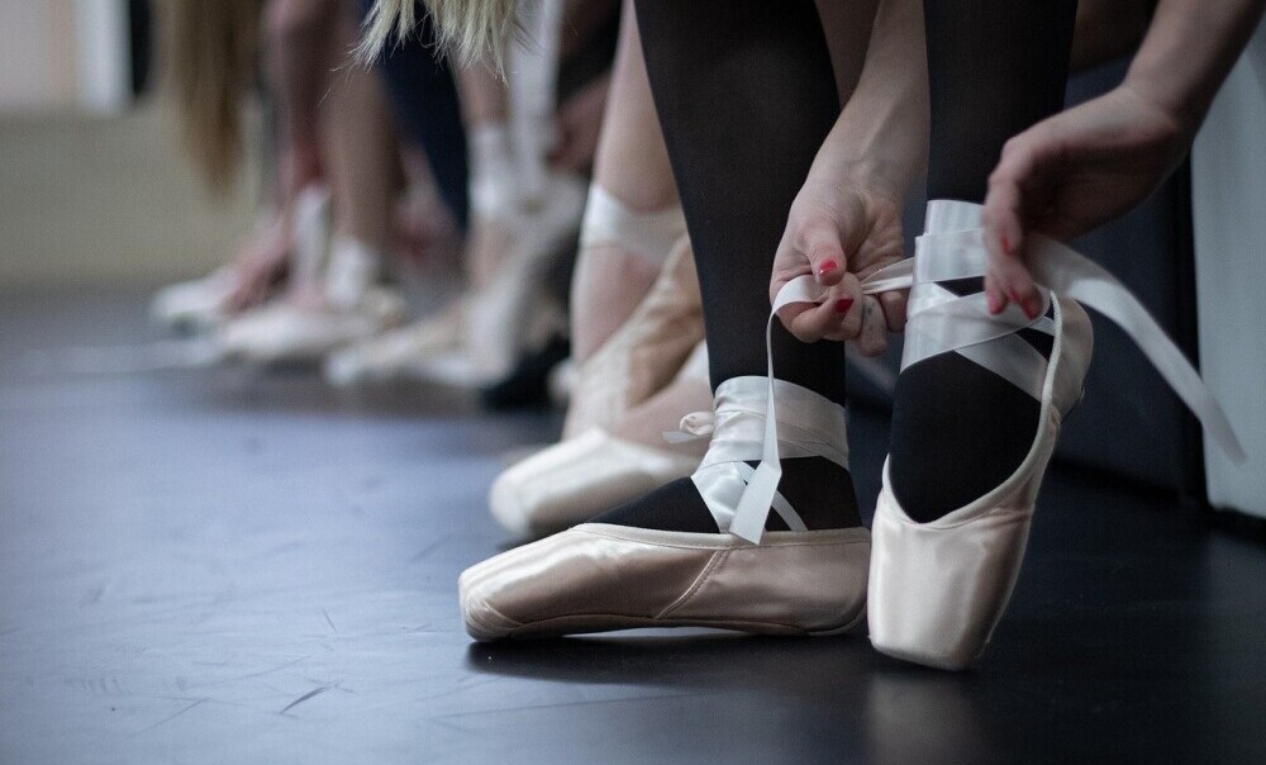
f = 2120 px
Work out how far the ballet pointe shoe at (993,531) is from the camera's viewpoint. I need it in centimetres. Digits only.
105.6
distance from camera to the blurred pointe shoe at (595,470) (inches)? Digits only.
56.5
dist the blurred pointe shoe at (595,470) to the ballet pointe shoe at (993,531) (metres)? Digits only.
0.432
